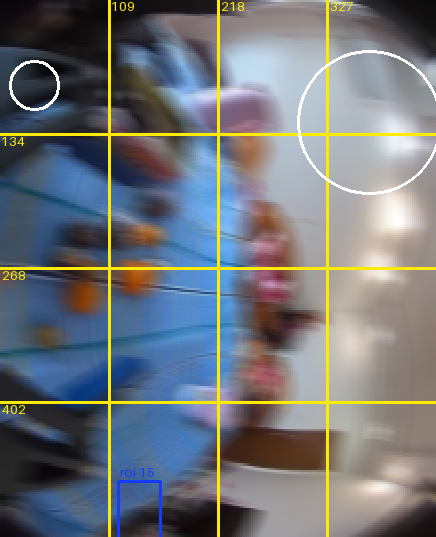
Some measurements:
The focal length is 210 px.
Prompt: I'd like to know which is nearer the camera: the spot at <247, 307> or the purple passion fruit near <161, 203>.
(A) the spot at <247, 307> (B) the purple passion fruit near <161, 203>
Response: B

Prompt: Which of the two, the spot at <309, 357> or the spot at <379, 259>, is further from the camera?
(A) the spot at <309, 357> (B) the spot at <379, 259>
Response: A

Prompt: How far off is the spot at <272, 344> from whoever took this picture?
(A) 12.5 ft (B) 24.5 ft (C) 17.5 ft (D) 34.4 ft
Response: A

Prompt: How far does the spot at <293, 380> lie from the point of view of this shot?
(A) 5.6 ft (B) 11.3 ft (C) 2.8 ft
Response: B

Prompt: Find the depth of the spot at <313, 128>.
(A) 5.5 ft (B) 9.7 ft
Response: A

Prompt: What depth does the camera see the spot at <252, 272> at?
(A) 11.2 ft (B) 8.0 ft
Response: B

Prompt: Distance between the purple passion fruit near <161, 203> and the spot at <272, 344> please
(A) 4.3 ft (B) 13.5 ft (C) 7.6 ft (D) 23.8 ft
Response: B

